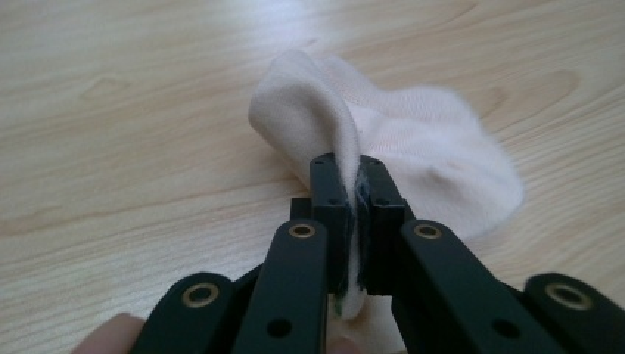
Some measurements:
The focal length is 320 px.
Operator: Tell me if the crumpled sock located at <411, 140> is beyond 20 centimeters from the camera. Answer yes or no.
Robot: no
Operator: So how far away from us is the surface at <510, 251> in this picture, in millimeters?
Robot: About 115 millimeters.
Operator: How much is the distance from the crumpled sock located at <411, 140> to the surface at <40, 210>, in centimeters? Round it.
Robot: Estimated: 14 centimeters.
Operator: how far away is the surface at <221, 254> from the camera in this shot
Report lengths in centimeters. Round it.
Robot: I'd estimate 11 centimeters.
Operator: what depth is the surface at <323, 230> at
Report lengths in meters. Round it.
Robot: The surface at <323, 230> sits about 0.07 meters away.
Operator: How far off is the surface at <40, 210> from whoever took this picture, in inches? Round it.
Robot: 5 inches or so.
